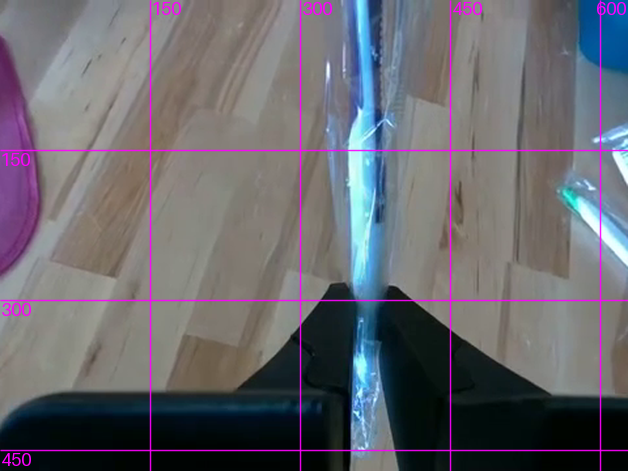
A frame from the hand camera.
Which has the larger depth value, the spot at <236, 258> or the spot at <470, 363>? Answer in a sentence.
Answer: The more distant is the spot at <236, 258>.
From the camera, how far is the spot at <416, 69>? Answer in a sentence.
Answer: I'd say 308 millimetres.
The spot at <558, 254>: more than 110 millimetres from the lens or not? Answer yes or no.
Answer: yes
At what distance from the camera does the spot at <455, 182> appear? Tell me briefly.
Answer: Around 281 millimetres.
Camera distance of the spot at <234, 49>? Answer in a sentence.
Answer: The spot at <234, 49> sits about 294 millimetres away.
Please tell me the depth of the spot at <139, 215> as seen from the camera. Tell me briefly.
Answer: 248 millimetres.
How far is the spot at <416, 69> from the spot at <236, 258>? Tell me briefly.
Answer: Estimated: 190 millimetres.
